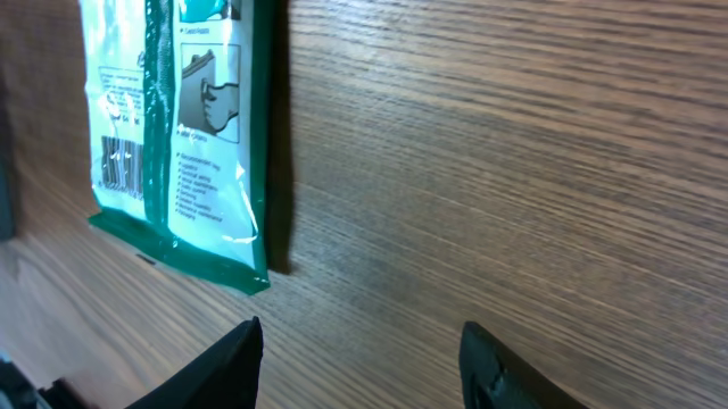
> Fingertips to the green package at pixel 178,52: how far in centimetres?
15.5
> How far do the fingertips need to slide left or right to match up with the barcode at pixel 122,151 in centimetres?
left 13.3
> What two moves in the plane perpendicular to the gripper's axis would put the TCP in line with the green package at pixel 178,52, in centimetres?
left 8.6, up 6.4
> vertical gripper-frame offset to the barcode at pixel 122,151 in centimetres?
up 1.3
